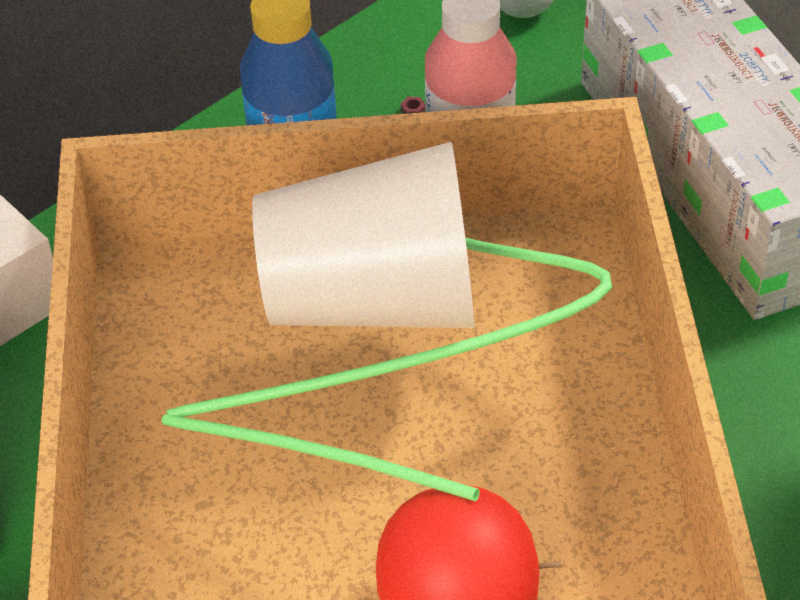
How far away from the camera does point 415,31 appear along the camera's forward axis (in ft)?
3.492

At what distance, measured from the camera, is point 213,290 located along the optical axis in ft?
3.022

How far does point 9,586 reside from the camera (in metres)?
0.804

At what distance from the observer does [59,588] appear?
29.18 inches

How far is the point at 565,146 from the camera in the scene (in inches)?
36.18

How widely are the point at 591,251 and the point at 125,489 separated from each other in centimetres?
28.1

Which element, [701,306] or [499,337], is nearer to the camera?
[499,337]

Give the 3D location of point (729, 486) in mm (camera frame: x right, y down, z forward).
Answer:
(141, 80, 740)

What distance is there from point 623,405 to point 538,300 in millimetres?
81

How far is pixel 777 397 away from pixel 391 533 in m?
0.236

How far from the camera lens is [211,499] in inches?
32.70

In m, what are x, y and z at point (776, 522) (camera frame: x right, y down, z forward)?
(0.178, 0.105, 0.817)

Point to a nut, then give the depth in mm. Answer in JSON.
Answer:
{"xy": [412, 104], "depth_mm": 1016}

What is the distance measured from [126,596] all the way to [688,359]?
279 mm

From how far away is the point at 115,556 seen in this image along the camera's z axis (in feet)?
2.658

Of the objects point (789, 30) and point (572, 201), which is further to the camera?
point (789, 30)

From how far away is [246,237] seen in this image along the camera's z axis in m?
0.946

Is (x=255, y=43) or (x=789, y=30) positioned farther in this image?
(x=789, y=30)
